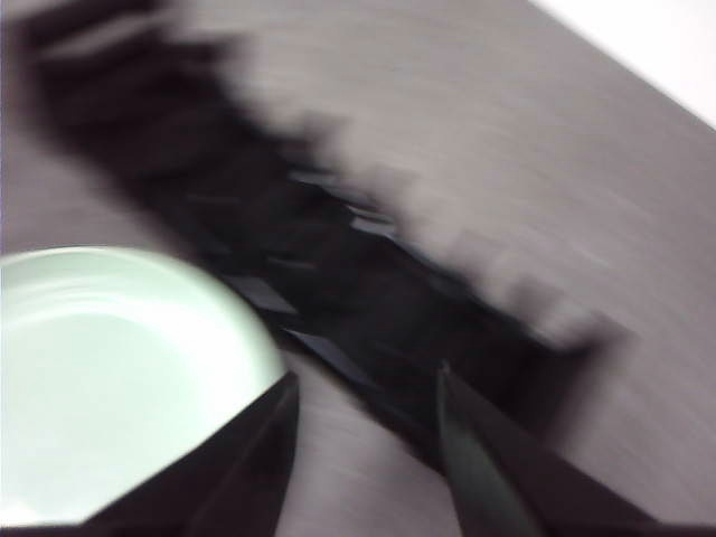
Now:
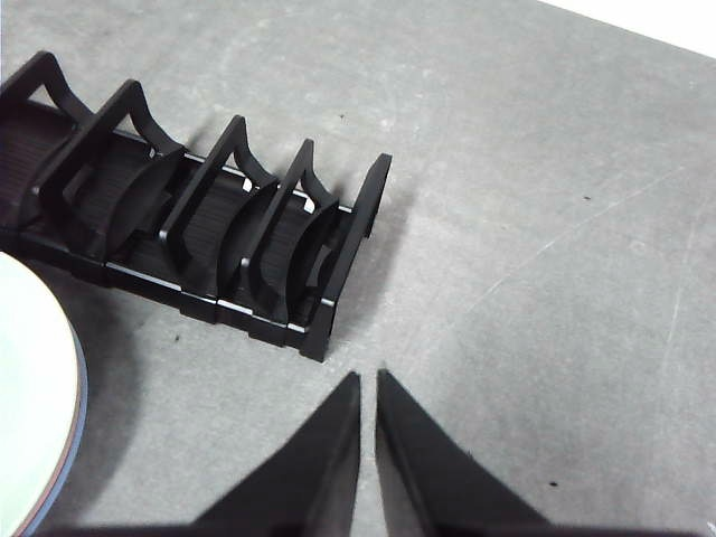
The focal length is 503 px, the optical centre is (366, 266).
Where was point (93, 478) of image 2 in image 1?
out of view
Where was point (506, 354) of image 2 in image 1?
out of view
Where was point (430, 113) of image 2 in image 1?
[646, 258]
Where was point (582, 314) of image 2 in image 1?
out of view
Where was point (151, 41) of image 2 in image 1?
[396, 95]
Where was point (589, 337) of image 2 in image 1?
out of view
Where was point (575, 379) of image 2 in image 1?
out of view
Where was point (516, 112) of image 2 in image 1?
out of view
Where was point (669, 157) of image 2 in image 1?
out of view
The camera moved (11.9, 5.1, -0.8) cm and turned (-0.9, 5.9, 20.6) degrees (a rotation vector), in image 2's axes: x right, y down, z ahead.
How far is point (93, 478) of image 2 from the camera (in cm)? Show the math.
Match in image 1: out of view, so can't triangulate
Depth by eye ≈ 27.2 cm
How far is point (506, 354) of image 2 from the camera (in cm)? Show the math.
Match in image 1: out of view, so can't triangulate
Depth by eye ≈ 34.8 cm
